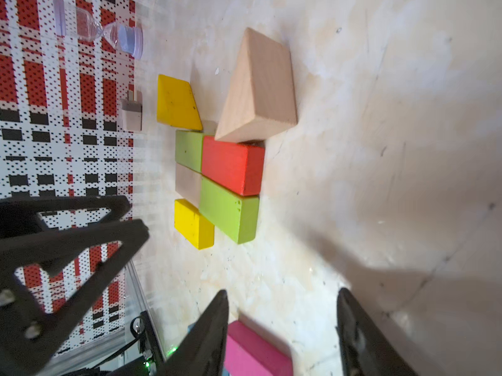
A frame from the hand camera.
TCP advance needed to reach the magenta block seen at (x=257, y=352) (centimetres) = 1.4
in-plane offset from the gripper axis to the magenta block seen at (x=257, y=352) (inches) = left: 0.5 / down: 2.4
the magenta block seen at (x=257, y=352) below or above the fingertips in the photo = below
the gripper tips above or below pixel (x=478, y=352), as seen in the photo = above
